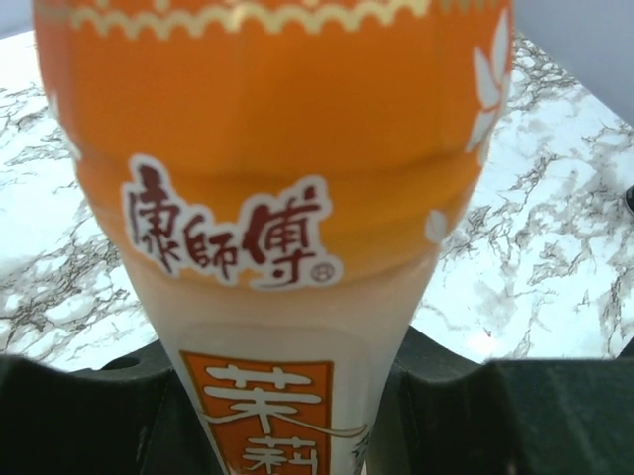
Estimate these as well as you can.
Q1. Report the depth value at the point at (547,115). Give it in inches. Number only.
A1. 21

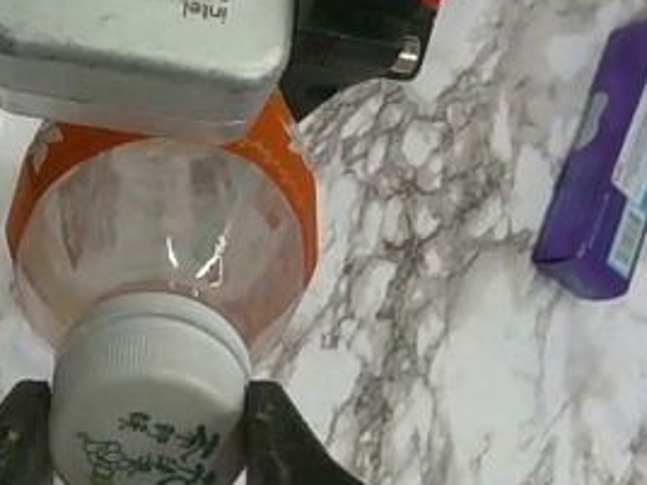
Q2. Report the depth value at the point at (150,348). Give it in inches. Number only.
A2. 5

